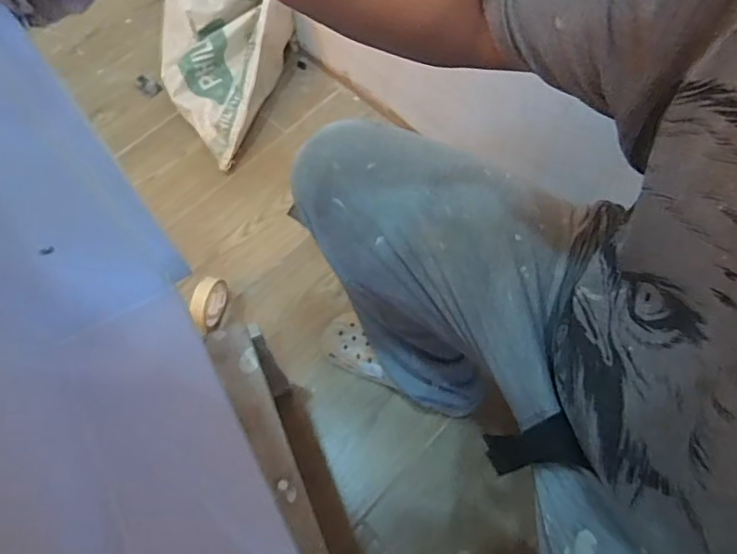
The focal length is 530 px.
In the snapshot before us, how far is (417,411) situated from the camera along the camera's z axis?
2.827 ft

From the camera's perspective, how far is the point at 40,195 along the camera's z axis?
0.40 meters

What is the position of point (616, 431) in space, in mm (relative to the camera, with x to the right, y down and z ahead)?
(174, 108, 374)

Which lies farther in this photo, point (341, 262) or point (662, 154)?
point (341, 262)

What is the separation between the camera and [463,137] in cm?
93.2

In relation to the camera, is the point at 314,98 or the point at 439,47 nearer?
the point at 439,47

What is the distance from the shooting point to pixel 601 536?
1.347ft

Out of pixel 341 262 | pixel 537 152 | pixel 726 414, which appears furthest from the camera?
pixel 537 152

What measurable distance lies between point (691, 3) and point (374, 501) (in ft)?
2.44

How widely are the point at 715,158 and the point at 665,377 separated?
0.16 meters

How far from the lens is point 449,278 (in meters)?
0.50

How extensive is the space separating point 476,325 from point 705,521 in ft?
0.79

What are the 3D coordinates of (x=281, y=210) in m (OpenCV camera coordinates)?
(-0.166, -0.127, 1.018)

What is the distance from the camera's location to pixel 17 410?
46.3 cm

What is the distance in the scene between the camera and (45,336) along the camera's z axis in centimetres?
48.7

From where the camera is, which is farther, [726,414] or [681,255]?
[681,255]

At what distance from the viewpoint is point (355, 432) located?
855 mm

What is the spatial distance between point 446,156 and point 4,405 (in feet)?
1.48

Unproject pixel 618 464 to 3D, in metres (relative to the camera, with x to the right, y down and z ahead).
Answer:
(0.171, 0.128, 0.365)

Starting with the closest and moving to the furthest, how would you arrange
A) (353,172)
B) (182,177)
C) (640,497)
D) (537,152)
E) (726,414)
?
(726,414), (640,497), (353,172), (537,152), (182,177)

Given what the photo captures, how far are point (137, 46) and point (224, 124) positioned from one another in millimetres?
394

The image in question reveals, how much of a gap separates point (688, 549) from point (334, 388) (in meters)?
0.62

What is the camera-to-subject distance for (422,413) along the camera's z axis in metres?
0.86
